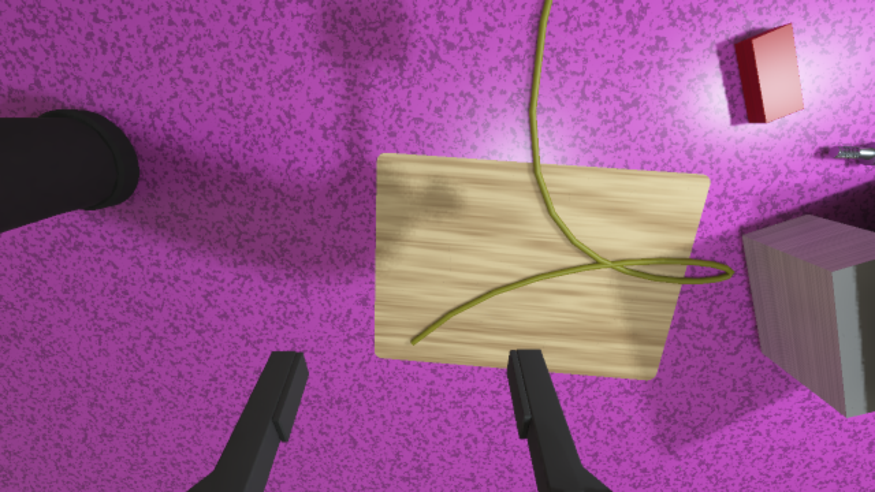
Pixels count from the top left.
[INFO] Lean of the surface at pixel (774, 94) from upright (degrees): 90
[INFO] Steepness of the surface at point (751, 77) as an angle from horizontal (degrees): 88
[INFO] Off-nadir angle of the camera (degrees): 18
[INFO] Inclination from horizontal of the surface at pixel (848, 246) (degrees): 90
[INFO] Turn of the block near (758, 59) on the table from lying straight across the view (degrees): 67
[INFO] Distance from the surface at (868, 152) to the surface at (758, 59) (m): 0.129
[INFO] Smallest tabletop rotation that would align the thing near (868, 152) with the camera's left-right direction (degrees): 3
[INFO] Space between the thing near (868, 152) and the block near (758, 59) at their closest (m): 0.050
